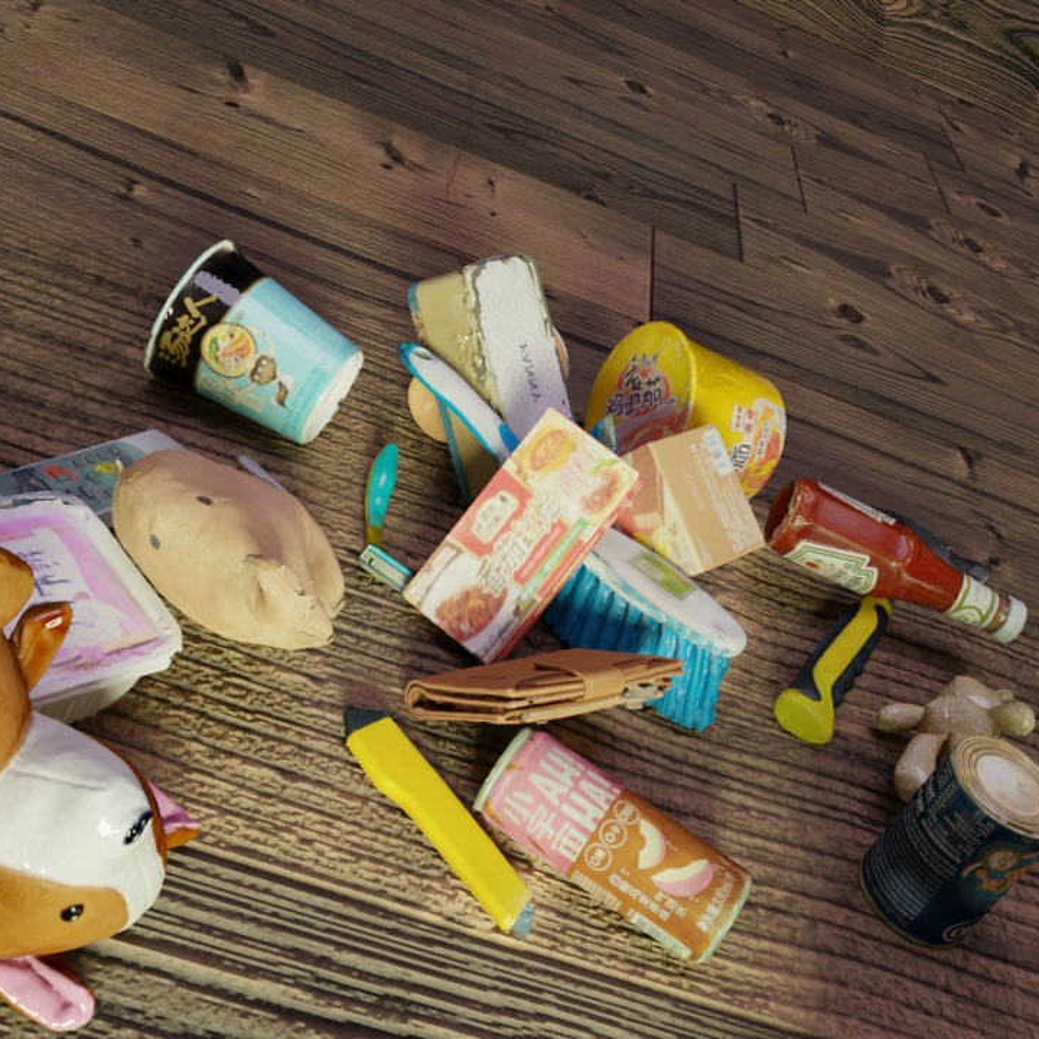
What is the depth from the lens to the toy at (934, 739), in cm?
88.7
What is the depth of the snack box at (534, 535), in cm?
82.9
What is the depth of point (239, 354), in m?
0.863
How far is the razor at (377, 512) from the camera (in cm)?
88.7
